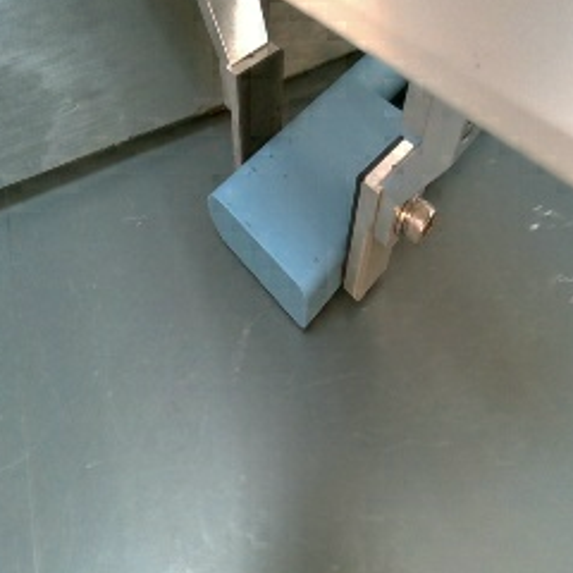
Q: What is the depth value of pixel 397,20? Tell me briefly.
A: Around 68 mm.
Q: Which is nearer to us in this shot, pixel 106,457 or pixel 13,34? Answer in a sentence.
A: Pixel 106,457 is closer to the camera.
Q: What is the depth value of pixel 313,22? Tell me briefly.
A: Depth: 191 mm.
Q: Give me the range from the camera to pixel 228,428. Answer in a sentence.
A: It's roughly 121 mm from the lens.
